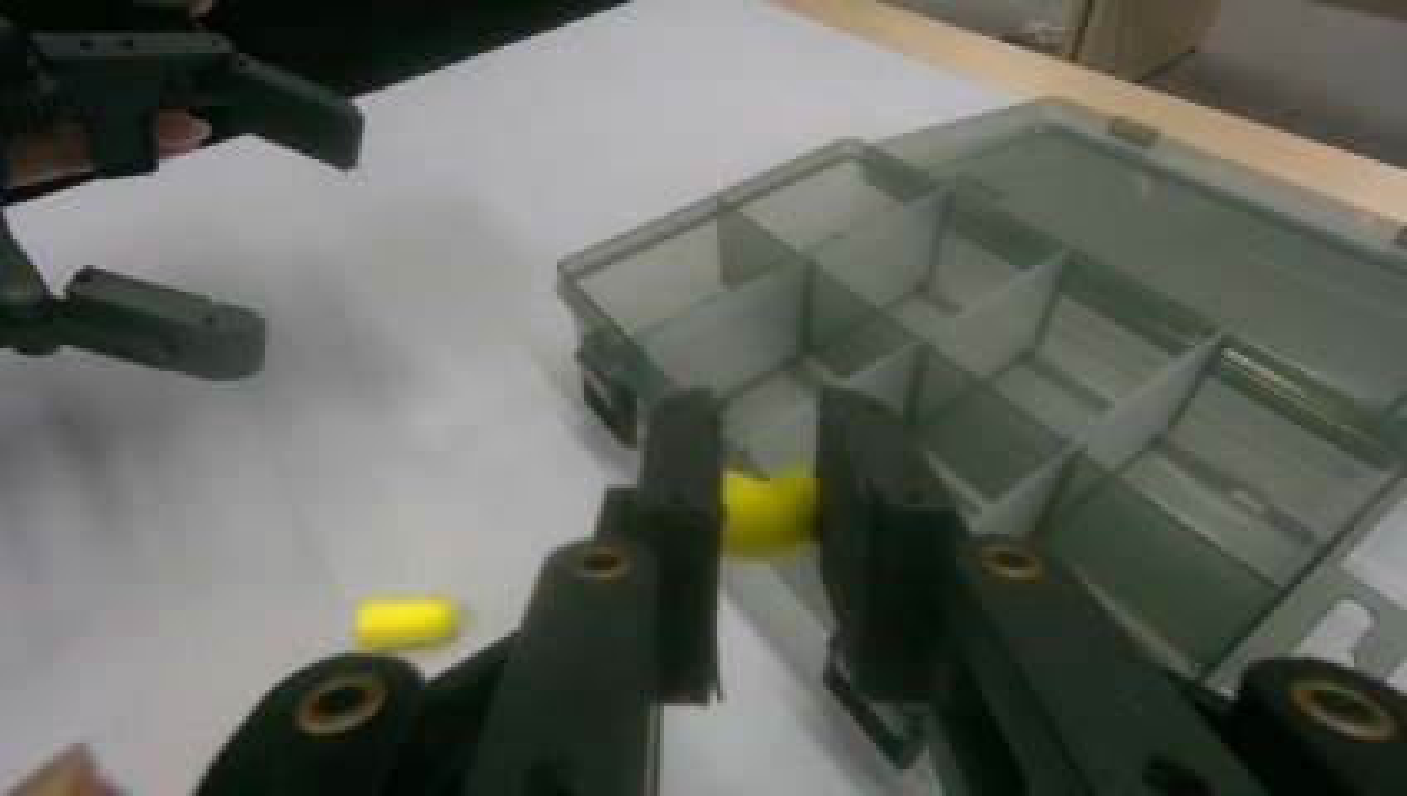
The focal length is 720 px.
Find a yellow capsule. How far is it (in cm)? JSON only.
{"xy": [396, 621], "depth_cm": 18.6}
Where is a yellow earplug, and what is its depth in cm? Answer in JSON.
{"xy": [768, 525], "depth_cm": 8.9}
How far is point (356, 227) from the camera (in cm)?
33.7
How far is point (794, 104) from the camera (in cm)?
38.7
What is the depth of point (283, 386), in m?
0.266
